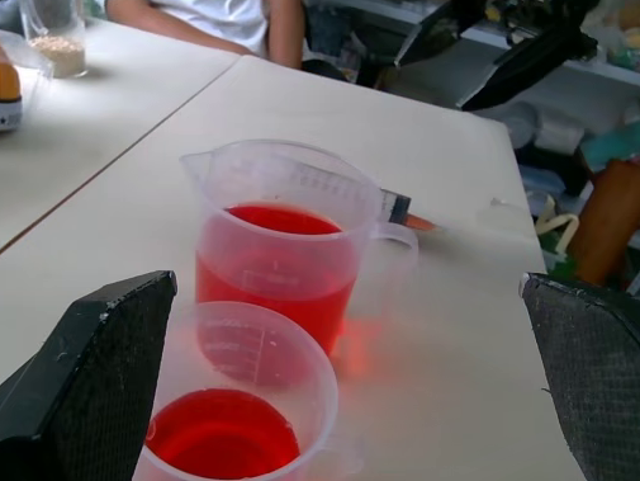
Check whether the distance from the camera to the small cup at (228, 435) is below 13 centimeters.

no

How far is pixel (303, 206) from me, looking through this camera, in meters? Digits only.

0.282

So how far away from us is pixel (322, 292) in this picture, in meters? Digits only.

0.244

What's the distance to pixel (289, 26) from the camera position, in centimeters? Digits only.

94.7

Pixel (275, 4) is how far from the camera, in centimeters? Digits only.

93.8

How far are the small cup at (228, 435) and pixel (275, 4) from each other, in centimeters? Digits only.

90.3

